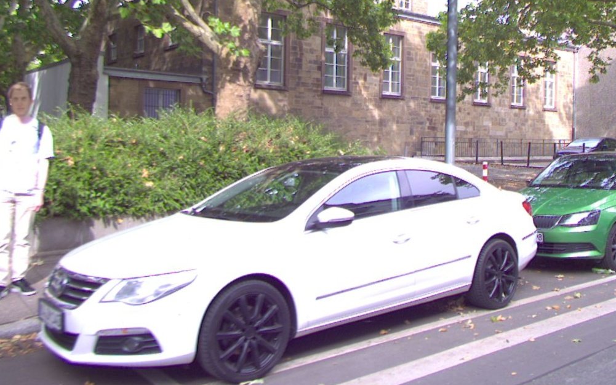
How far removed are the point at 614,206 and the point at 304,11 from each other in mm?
18685

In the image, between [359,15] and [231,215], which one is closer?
[231,215]

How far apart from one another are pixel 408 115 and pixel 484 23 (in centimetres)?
1120

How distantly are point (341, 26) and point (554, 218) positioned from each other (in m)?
23.1

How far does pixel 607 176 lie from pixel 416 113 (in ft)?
74.9

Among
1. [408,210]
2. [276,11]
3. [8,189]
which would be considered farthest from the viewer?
[276,11]

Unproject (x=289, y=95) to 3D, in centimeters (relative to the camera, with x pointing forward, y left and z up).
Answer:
(2713, 79, 419)

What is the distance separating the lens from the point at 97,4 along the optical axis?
54.2 ft

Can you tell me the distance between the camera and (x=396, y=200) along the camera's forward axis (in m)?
5.07

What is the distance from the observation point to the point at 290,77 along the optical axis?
27007mm

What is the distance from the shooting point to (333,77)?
93.6ft

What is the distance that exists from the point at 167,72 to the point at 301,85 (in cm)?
624

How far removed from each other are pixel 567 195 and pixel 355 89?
22.3 metres

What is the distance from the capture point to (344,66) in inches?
1152

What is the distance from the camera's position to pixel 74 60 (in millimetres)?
16646

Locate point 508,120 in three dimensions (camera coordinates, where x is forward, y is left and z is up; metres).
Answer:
(36.14, -12.26, 4.19)

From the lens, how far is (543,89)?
3798 centimetres

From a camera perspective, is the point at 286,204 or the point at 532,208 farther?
the point at 532,208

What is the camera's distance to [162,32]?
8788 mm

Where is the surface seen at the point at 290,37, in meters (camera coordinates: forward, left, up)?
(26.85, 0.76, 6.64)

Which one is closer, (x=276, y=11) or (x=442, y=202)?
(x=442, y=202)

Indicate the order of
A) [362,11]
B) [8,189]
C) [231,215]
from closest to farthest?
1. [231,215]
2. [8,189]
3. [362,11]

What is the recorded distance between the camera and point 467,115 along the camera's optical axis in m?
33.9
